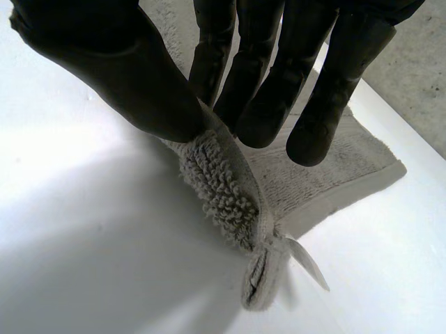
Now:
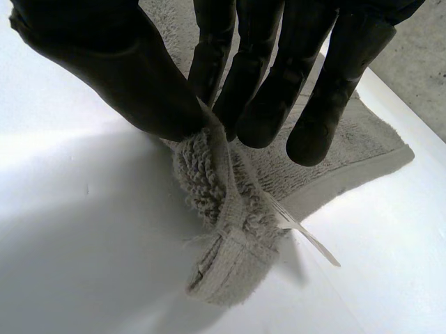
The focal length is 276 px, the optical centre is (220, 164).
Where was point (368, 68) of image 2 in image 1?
[363, 81]
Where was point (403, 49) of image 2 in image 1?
[396, 62]
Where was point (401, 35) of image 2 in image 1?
[394, 49]
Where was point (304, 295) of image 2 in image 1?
[297, 316]
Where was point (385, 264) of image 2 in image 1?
[375, 282]
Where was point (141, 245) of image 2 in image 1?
[143, 273]
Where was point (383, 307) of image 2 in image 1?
[373, 325]
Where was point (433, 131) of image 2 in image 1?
[427, 143]
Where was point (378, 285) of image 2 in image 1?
[369, 303]
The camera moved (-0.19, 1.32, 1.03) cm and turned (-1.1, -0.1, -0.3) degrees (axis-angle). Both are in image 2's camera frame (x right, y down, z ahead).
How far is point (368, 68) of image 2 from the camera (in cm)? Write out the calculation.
Same point in image 1: (363, 81)
Lens distortion: small
Without the rotation = (363, 81) rotated by (1.1, 0.1, 0.3) degrees = (365, 76)
Parallax in y = 76 - 68 = 8 px, too small to triangulate
Depth by eye ≈ 60.0 cm
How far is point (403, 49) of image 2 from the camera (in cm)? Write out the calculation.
Same point in image 1: (396, 62)
Lens distortion: small
Without the rotation = (396, 62) rotated by (1.1, 0.1, 0.3) degrees = (399, 57)
Parallax in y = 57 - 49 = 8 px, too small to triangulate
Depth by eye ≈ 55.5 cm
